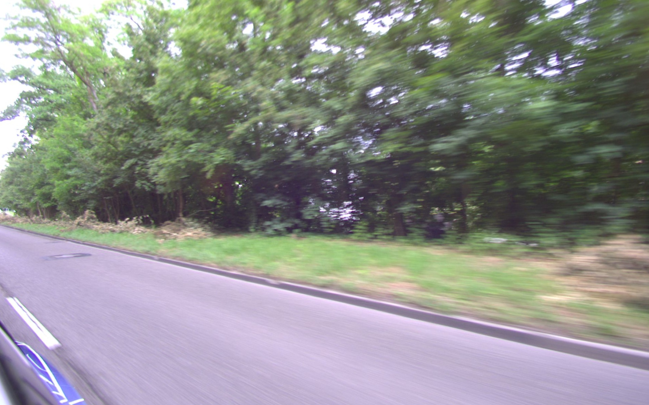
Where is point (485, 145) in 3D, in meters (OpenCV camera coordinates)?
(3.07, -1.05, 6.57)

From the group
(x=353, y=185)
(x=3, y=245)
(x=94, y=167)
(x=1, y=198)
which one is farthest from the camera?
(x=1, y=198)

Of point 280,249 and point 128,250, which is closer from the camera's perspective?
point 280,249

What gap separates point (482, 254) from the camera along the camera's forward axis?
271 inches

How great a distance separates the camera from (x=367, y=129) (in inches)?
335

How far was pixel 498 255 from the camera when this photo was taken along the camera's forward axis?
6890 millimetres

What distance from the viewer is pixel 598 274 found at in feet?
14.3

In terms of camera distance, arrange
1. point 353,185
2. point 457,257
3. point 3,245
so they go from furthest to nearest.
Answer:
point 3,245, point 353,185, point 457,257

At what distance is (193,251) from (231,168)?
3277 mm

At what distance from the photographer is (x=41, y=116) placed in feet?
97.4

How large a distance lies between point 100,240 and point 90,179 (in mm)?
8672

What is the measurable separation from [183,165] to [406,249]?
747 cm

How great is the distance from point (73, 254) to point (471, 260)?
12087 mm

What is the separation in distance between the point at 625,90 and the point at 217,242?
33.7ft

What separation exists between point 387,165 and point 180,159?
6512 millimetres

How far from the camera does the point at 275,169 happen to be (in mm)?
11408

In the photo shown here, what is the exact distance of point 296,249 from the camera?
305 inches

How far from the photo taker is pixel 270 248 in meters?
8.41

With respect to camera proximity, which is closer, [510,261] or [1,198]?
[510,261]

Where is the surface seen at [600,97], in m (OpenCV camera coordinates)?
(4.59, -1.71, 5.76)

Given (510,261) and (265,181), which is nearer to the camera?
(510,261)

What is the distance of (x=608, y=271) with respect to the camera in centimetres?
435

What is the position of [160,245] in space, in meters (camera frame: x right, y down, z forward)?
(-5.23, 1.34, 10.92)
